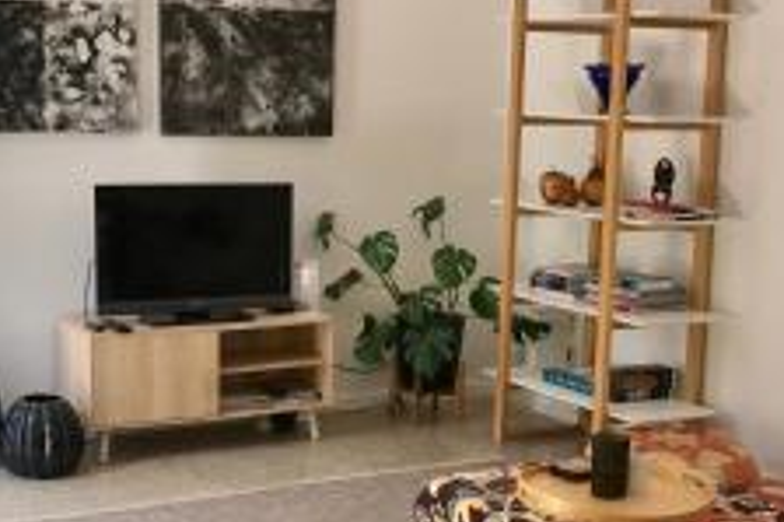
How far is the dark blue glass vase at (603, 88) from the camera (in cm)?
498.4
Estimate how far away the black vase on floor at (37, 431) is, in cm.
490.2
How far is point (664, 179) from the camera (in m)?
5.055
